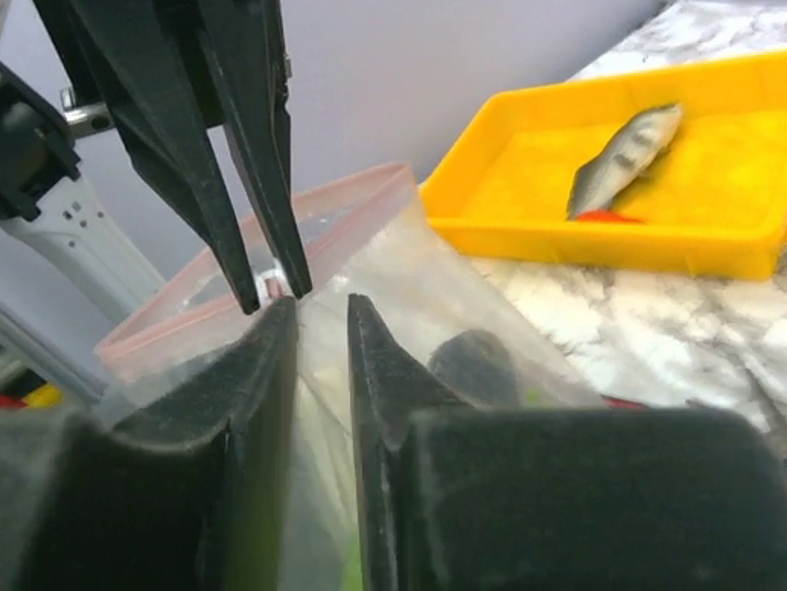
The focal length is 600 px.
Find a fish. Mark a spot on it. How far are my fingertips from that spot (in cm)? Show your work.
Where the fingertips would meet: at (323, 308), depth ≈ 14.9 cm
Fish: at (650, 130), depth ≈ 60.1 cm
Forward = object depth - fingertip depth = 60.1 - 14.9 = 45.2 cm
Right of the fingertips ≈ 31.3 cm
Down from the fingertips ≈ -11.9 cm
Distance = √(forward² + right² + down²) = √(45.2² + 31.3² + (-11.9)²) = 56.3 cm
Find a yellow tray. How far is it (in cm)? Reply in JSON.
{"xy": [714, 201], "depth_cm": 54.0}
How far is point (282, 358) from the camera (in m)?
0.108
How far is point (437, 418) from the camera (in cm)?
3.4
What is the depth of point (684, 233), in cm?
45.7
